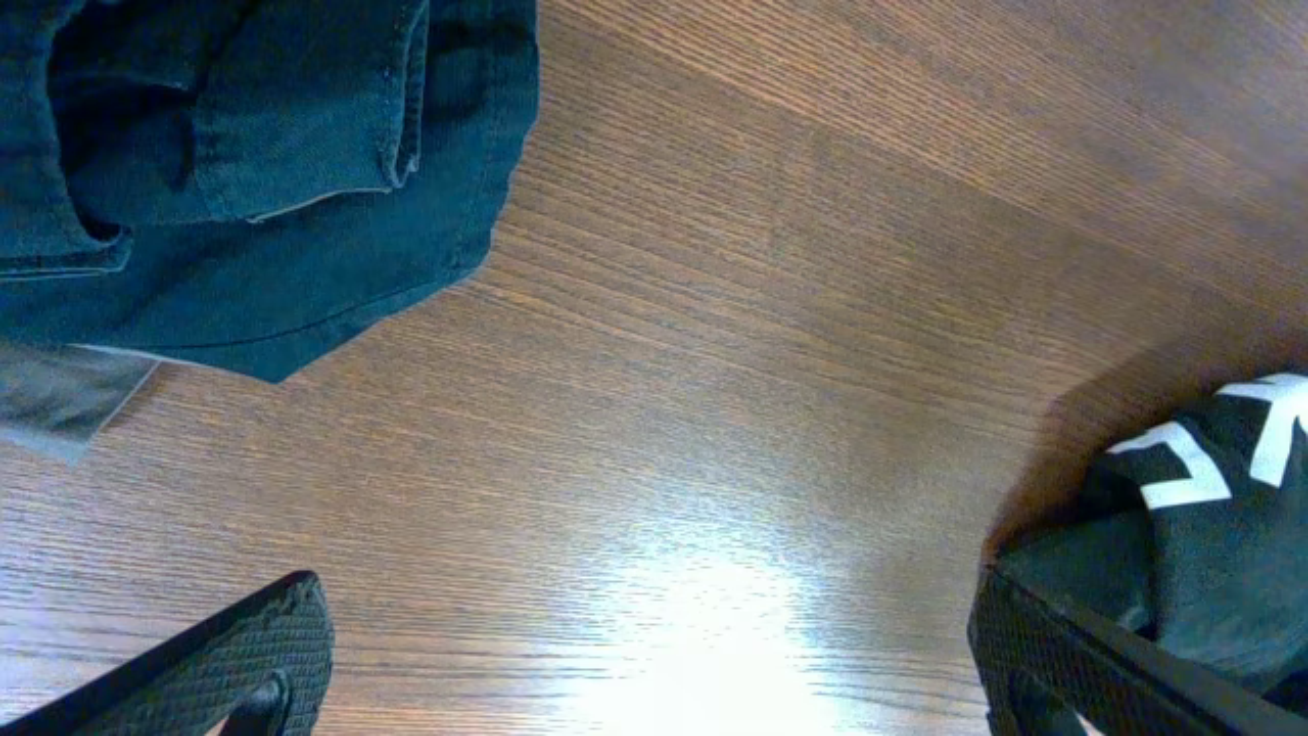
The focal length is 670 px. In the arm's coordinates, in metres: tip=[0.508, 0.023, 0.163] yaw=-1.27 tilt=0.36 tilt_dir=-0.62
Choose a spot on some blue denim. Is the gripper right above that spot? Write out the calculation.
Blue denim: pixel (248, 166)
Spot straight below the gripper: (526, 355)
Error right in the picture ≈ -0.060 m
Error up in the picture ≈ 0.063 m
Picture right, in the arm's axes = (cos(yaw), sin(yaw)) = (cos(-1.27), sin(-1.27)) = (0.296, -0.955)
Picture up, in the arm's axes = (-sin(yaw), cos(yaw)) = (0.955, 0.296)
Move = error right * picture right + error up * picture up = -0.060 * (0.296, -0.955) + 0.063 * (0.955, 0.296) = (0.042, 0.076) m
Goal = tip + move = (0.508, 0.023) + (0.042, 0.076) = (0.550, 0.099) m
Length of the move = sqrt(0.042^2 + 0.076^2) = 0.087 m
Lined up (within 0.02 m)? 0.087 >= 0.02, so no
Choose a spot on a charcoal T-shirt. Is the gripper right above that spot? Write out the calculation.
Charcoal T-shirt: pixel (1225, 501)
Spot straight below the gripper: (526, 355)
Error right in the picture ≈ 0.327 m
Error up in the picture ≈ -0.082 m
Picture right, in the arm's axes = (cos(yaw), sin(yaw)) = (cos(-1.27), sin(-1.27)) = (0.296, -0.955)
Picture up, in the arm's axes = (-sin(yaw), cos(yaw)) = (0.955, 0.296)
Move = error right * picture right + error up * picture up = 0.327 * (0.296, -0.955) + (-0.082) * (0.955, 0.296) = (0.018, -0.337) m
Goal = tip + move = (0.508, 0.023) + (0.018, -0.337) = (0.526, -0.314) m
Length of the move = sqrt(0.018^2 + (-0.337)^2) = 0.337 m
Lined up (within 0.02 m)? 0.337 >= 0.02, so no
